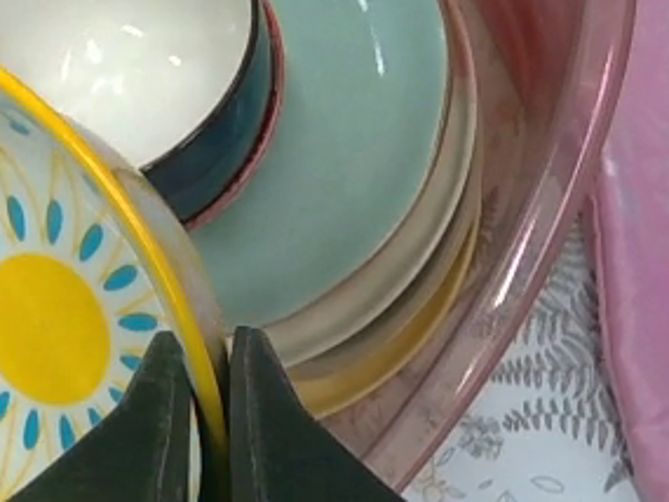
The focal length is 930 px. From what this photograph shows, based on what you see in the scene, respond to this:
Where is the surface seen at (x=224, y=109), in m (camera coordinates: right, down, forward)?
(-0.032, -0.041, 0.261)

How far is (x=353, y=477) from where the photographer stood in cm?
8.7

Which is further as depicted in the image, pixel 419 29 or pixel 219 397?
pixel 419 29

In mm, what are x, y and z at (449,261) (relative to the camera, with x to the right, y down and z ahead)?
(42, 4, 356)

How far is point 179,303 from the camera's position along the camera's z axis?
4.54 inches

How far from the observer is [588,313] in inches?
15.43

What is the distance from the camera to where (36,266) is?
0.17 metres

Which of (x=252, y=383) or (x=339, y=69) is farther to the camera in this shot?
(x=339, y=69)

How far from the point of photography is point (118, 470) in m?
0.09

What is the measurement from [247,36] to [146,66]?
42 millimetres

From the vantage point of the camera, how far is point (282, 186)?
0.34 metres

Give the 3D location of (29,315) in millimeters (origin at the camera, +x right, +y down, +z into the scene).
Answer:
(-60, 13, 177)

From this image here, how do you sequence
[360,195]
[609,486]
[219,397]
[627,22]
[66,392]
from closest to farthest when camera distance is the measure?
[219,397] → [66,392] → [627,22] → [360,195] → [609,486]

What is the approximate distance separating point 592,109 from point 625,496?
19.5cm

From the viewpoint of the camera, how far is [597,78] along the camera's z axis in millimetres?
247

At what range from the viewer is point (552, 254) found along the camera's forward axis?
0.806ft

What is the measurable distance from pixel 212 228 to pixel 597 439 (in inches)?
6.96

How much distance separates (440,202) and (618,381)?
9.9cm

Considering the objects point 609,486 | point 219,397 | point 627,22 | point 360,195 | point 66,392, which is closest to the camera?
point 219,397

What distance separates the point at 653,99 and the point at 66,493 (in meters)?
0.35

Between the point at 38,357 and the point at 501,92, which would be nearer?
the point at 38,357

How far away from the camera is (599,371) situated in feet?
1.27
